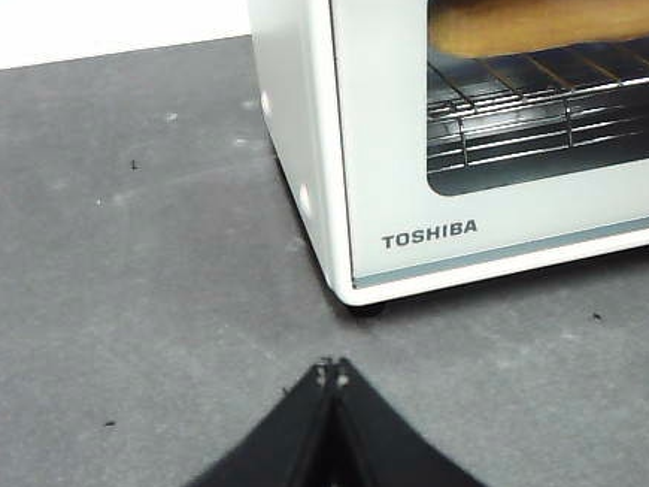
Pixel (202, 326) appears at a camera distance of 32.0 centimetres.
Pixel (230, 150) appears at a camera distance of 47.7 centimetres.
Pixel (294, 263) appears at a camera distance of 35.5 centimetres.
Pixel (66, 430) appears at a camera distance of 27.5 centimetres.
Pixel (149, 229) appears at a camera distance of 39.6 centimetres.
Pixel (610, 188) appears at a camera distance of 28.4 centimetres.
